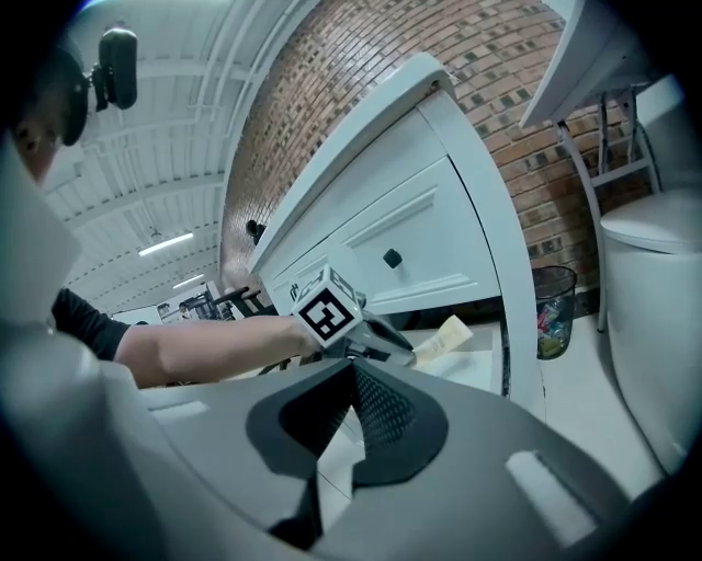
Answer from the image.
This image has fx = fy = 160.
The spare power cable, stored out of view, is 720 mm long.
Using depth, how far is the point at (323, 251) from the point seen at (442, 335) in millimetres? Roughly 329 millimetres.
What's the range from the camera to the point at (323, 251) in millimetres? Roughly 421 millimetres from the viewpoint.
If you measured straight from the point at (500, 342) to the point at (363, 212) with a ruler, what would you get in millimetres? 334 millimetres or so.
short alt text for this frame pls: Fisheye wrist view of a gripper in front of a white drawer unit, with a person's arm reaching in from the left.
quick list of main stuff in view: white drawer unit, black knob, marker cube, arm, brick wall, waste bin, ceiling lights, gripper
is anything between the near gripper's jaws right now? No, the dark textured jaws in the foreground look empty.
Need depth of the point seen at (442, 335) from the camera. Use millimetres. Estimated at 237 millimetres.
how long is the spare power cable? The spare power cable is 720 mm long.
